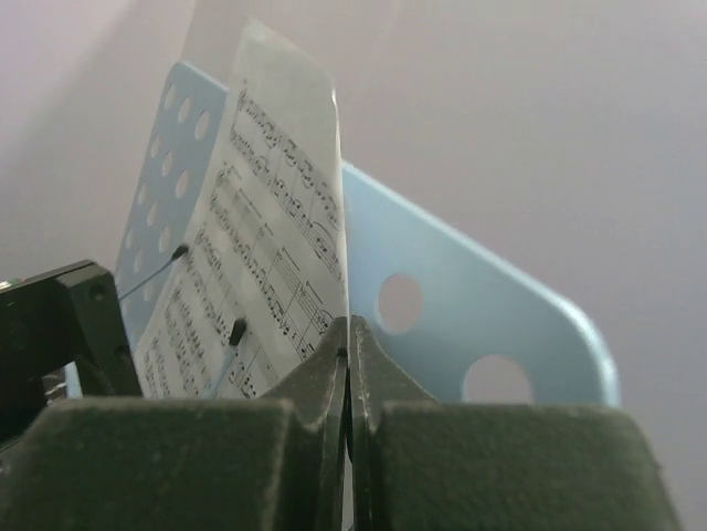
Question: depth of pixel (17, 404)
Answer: Pixel (17, 404) sits about 8.2 inches away.

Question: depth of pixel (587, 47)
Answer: Pixel (587, 47) sits about 20.2 inches away.

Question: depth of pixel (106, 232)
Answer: Pixel (106, 232) sits about 35.3 inches away.

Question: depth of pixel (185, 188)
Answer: Pixel (185, 188) sits about 11.7 inches away.

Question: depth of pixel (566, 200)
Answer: Pixel (566, 200) sits about 21.2 inches away.

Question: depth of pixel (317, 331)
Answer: Pixel (317, 331) sits about 6.4 inches away.

